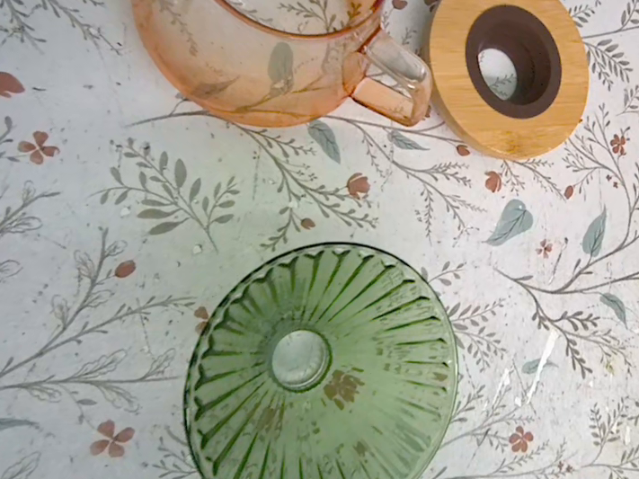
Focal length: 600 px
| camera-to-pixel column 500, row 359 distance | 33.2 cm |
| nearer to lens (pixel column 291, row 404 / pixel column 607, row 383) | Pixel column 291, row 404 |
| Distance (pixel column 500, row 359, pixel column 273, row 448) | 13.4 cm |
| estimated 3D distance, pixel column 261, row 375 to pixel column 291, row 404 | 1.9 cm |
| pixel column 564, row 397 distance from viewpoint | 33.8 cm |
